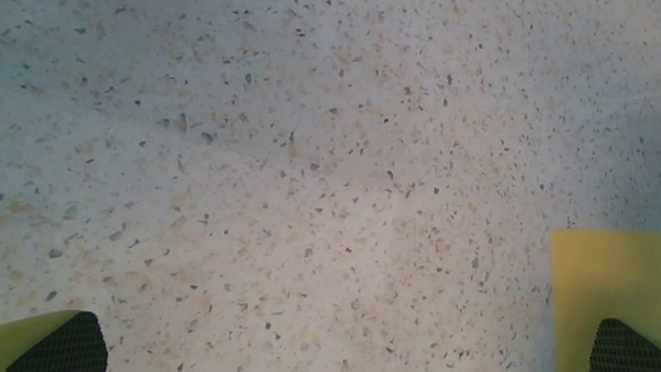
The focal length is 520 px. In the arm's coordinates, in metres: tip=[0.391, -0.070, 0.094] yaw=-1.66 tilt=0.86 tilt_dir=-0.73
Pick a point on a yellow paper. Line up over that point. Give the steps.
Yellow paper: at (655, 276)
Spot straight below the gripper: (195, 296)
Error right in the picture ≈ 0.276 m
Error up in the picture ≈ -0.001 m
Picture right, in the arm's axes = (cos(yaw), sin(yaw)) = (cos(-1.66), sin(-1.66)) = (-0.089, -0.996)
Picture up, in the arm's axes = (-sin(yaw), cos(yaw)) = (0.996, -0.089)
Move = error right × picture right + error up × picture up = 0.276 × (-0.089, -0.996) + (-0.001) × (0.996, -0.089) = (-0.026, -0.275) m
Goal = tip + move = (0.391, -0.070) + (-0.026, -0.275) = (0.365, -0.345) m
Length of the move = √((-0.026)² + (-0.275)²) = 0.276 m
Lined up already (within 0.02 m)? 0.276 ≥ 0.02, so no
